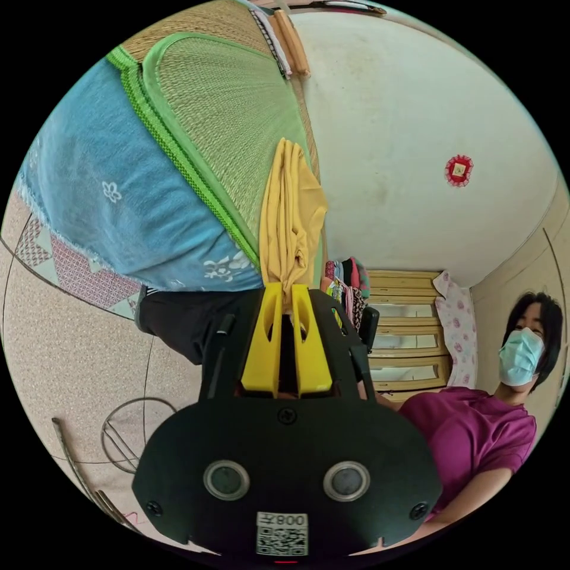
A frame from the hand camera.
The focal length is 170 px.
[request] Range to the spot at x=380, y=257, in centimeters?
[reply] Looks like 245.1 cm.
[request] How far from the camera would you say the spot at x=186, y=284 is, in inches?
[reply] That's 13.8 in.
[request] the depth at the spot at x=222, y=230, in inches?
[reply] 8.2 in or so.
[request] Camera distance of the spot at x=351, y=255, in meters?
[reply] I'd estimate 2.534 m.
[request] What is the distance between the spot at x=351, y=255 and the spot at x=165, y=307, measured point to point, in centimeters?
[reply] About 261.6 cm.
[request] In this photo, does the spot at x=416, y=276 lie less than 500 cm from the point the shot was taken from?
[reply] yes
